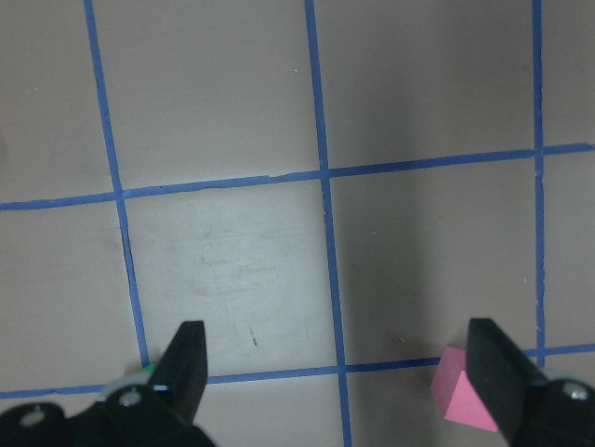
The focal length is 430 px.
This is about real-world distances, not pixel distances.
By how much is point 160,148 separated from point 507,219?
0.401m

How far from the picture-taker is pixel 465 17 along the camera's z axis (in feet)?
1.541

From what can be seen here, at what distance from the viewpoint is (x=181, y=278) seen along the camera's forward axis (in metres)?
0.505

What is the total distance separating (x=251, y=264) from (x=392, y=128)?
223 millimetres

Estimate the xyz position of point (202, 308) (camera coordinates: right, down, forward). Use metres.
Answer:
(-0.115, 0.098, 0.508)

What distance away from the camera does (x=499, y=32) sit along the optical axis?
1.544 feet

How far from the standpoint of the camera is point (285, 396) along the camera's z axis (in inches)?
20.28

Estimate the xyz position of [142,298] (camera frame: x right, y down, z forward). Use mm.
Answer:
(-185, 86, 508)

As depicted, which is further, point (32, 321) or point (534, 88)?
point (32, 321)

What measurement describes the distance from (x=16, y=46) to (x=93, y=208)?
0.197 meters

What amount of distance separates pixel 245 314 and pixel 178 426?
0.424 meters

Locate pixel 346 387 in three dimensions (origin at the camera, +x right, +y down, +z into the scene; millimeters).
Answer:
(55, 193, 513)

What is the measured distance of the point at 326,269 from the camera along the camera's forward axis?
1.640ft

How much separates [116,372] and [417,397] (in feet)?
1.186

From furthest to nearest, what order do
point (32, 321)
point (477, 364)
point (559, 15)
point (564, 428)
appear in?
1. point (32, 321)
2. point (559, 15)
3. point (477, 364)
4. point (564, 428)

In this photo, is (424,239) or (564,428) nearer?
(564,428)

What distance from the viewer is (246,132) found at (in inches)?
19.09

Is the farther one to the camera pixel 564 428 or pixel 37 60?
pixel 37 60

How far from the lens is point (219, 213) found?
1.627 feet

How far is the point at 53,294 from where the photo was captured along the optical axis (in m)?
0.509

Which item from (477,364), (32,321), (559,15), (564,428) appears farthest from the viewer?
(32,321)

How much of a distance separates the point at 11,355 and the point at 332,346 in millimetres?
386

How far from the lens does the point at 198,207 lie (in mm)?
496
